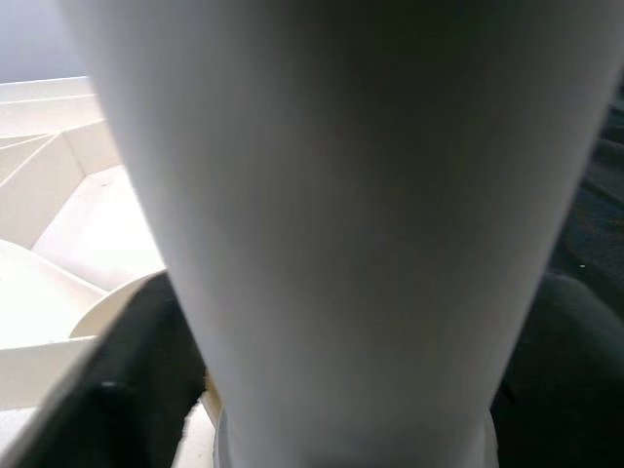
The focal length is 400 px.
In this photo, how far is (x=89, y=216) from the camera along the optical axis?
26.3cm

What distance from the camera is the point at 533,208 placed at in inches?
1.90

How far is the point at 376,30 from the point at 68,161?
0.326 m

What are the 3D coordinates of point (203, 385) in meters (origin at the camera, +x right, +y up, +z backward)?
(-0.020, -0.029, -0.072)

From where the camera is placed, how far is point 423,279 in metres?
0.049

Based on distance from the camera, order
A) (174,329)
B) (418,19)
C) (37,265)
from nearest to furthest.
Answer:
(418,19)
(174,329)
(37,265)

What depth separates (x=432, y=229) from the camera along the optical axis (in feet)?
0.149

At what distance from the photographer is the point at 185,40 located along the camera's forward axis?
0.129ft

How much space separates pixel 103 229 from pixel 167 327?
216 mm

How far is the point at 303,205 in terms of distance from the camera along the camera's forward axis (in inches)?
1.82

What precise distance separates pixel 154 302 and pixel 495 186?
0.182 feet

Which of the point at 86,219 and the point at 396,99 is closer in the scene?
the point at 396,99

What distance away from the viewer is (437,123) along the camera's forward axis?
0.041 meters

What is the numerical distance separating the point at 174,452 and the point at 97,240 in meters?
0.211

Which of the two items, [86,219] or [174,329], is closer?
[174,329]

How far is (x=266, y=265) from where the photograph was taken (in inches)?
1.97

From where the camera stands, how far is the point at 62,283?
20.1 centimetres

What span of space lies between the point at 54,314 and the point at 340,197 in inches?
7.90

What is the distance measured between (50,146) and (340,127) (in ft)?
1.088

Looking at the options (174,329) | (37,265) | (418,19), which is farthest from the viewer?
(37,265)

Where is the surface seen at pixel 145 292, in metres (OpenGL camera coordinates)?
(-0.030, -0.012, -0.071)

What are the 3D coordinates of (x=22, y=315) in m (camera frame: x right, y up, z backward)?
(-0.139, -0.042, -0.188)

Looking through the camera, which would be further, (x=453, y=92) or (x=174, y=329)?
(x=174, y=329)
